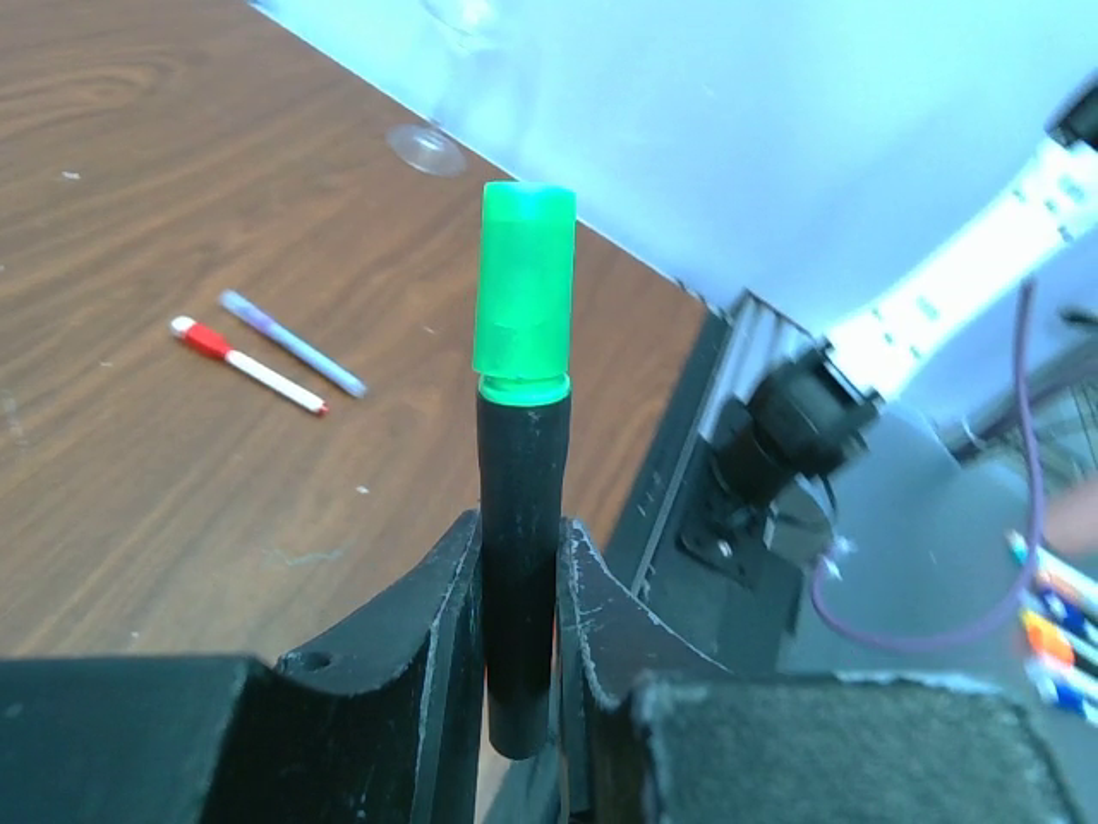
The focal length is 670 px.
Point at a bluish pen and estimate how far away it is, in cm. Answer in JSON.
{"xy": [292, 344], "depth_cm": 47.0}
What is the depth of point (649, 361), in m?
0.646
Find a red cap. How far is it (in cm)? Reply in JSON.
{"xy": [206, 340], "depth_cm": 44.0}
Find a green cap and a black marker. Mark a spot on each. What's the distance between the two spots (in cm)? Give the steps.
Green cap: at (525, 284), depth ≈ 10.6 cm
Black marker: at (518, 498), depth ≈ 11.7 cm
Gap across the image ≈ 3.5 cm
Depth gap = 11.7 − 10.6 = 1.1 cm
Distance = √(gap across the image² + depth gap²) = √(3.5² + 1.1²) = 3.7 cm
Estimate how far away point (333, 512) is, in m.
0.417
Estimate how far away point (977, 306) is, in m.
0.430
